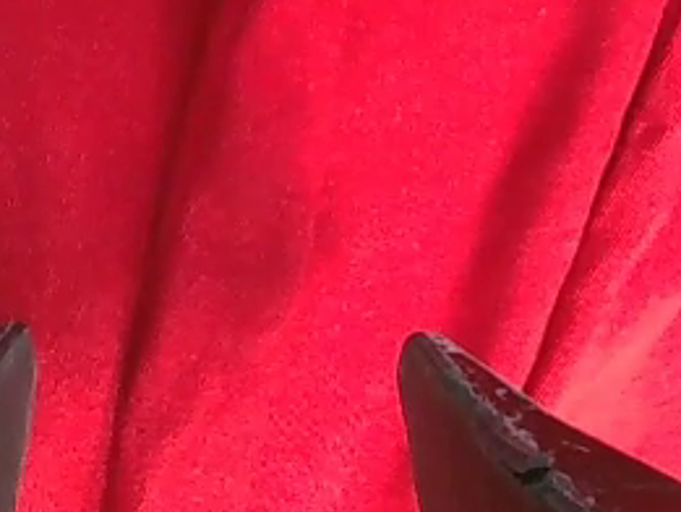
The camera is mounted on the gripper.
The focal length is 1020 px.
<question>Please identify which of the point at <170, 291> and the point at <656, 152> is nearest the camera.</question>
<answer>Pretty sure it's the point at <170, 291>.</answer>
<question>How long would a straight line from the point at <170, 291> to the point at <254, 382> be? Round it.</question>
<answer>approx 2 cm</answer>
<question>Estimate the distance that separates the point at <22, 233> and the point at <233, 225>. Round it.</question>
<answer>Somewhere around 3 cm.</answer>
<question>i need the depth for the point at <262, 205>
Round it.</question>
<answer>Close to 15 cm.</answer>
<question>Give me the range from the camera to the point at <160, 212>. Round it.</question>
<answer>Roughly 15 cm from the viewpoint.</answer>
<question>Tell me how far it is between the point at <262, 205> and the point at <656, 152>. Round it.</question>
<answer>Roughly 7 cm in a straight line.</answer>
